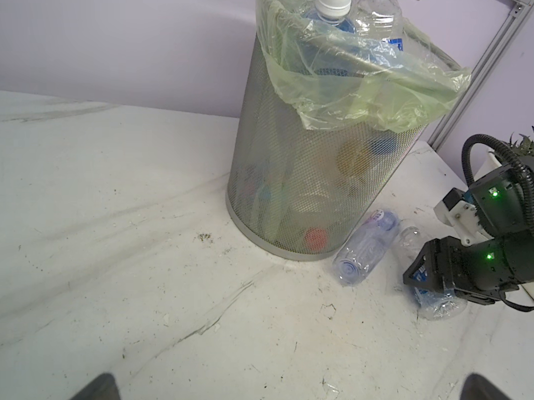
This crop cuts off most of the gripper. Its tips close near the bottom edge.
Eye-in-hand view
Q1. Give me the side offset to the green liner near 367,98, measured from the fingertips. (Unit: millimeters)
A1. Right: 72 mm

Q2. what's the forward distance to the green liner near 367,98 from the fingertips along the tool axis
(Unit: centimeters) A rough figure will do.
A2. ~25 cm

